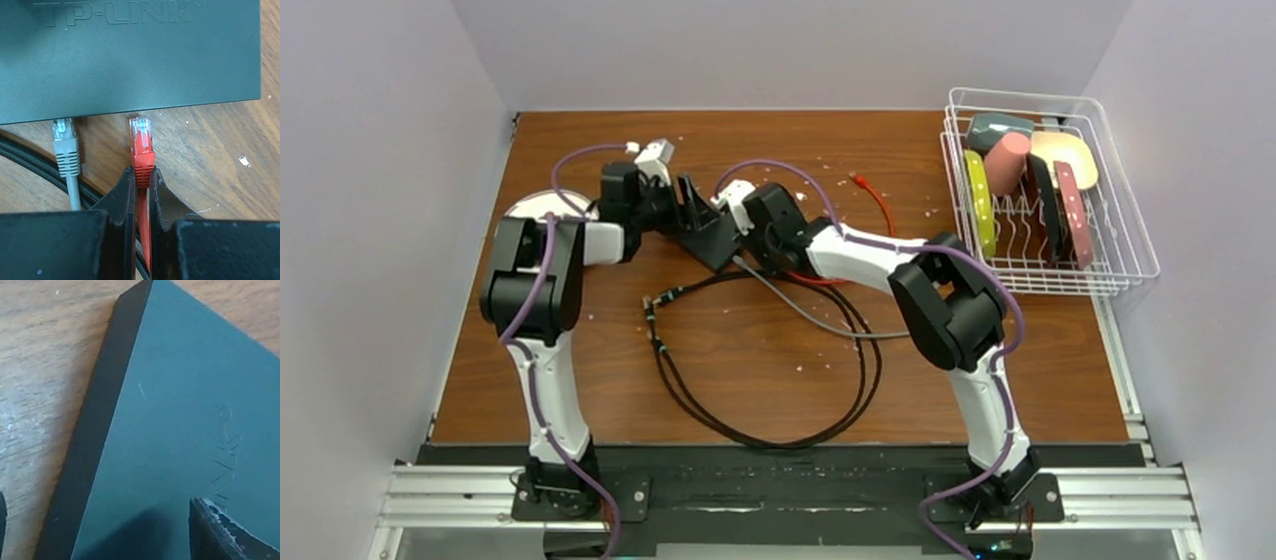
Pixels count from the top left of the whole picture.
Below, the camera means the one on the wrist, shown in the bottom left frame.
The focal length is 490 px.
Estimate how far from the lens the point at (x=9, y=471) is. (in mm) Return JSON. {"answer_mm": 156}
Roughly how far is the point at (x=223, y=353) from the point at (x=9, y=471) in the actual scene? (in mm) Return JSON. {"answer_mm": 90}
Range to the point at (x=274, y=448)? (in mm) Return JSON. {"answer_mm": 193}
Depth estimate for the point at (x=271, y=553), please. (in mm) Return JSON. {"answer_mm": 98}
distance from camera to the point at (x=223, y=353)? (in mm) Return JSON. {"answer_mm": 185}
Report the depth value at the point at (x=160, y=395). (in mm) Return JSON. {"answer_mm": 166}
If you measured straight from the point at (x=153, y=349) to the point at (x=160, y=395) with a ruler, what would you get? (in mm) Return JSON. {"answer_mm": 16}
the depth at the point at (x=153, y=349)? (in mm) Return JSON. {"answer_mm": 167}
